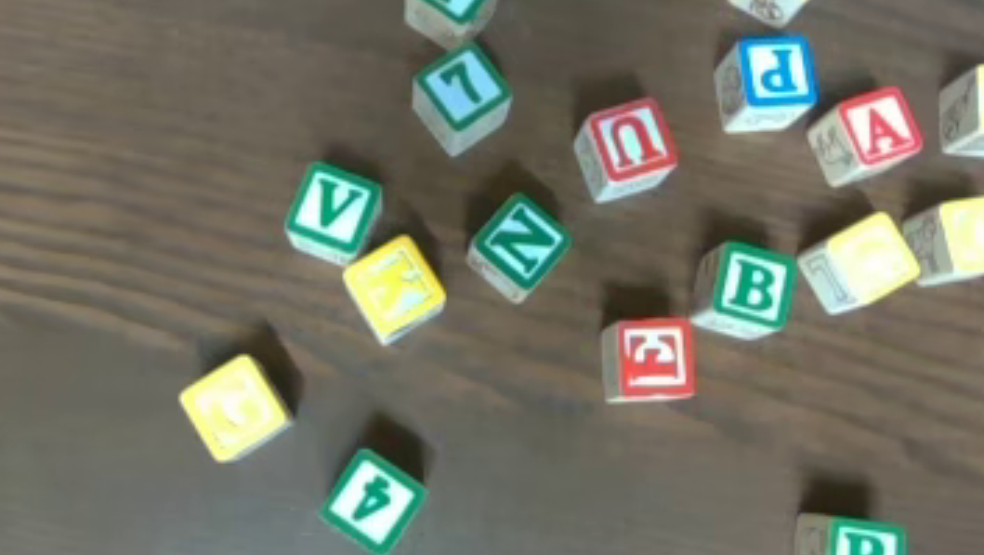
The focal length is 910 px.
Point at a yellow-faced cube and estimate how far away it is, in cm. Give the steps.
Position in the image: (394, 285)
Edge pixels: (374, 254), (417, 325)
Size in pixels = √((417 - 374)² + (325 - 254)²) = 83 px
Actual size ≈ 3.2 cm
Distance from the camera = focal length · actual size / size in pixels = 910 · 3.2 / 83 = 35.1 cm
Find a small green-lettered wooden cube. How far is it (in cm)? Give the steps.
Position in the image: (374, 503)
Edge pixels: (351, 536), (396, 468)
Size in pixels = √((396 - 351)² + (536 - 468)²) = 82 px
Actual size ≈ 2.9 cm
Distance from the camera = focal length · actual size / size in pixels = 910 · 2.9 / 82 = 32.2 cm
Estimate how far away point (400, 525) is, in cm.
33.5
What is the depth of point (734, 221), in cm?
39.4
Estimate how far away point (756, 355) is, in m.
0.385
